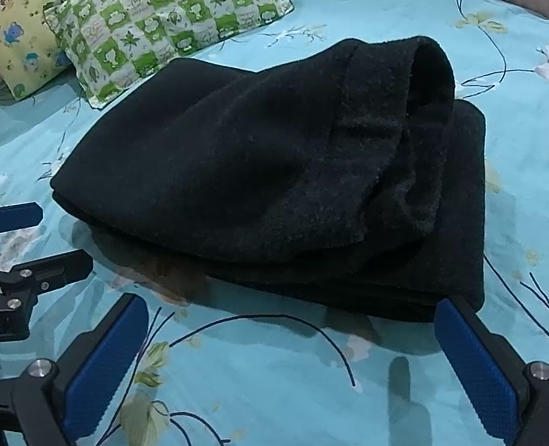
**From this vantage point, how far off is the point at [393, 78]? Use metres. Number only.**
0.127

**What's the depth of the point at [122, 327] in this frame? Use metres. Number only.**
0.095

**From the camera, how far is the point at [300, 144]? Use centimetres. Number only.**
14.6

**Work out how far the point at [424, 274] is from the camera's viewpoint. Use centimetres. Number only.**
12.0

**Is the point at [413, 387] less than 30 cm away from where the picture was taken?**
yes

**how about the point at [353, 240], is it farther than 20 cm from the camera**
no

